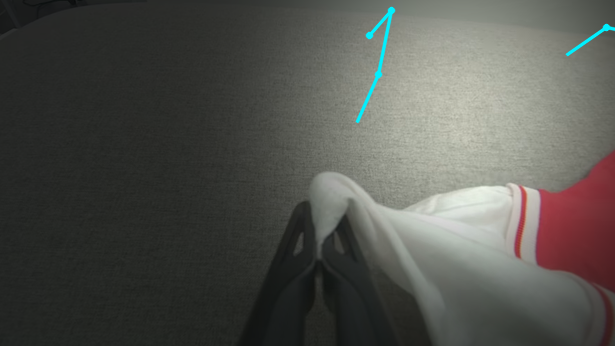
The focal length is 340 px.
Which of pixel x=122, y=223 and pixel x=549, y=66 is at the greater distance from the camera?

pixel x=549, y=66

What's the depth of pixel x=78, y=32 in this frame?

~33 cm

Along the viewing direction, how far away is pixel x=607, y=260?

~15 cm

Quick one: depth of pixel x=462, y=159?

~22 cm

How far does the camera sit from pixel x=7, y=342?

~14 cm

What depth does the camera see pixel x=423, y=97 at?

~26 cm

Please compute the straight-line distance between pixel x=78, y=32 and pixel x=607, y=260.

~45 cm

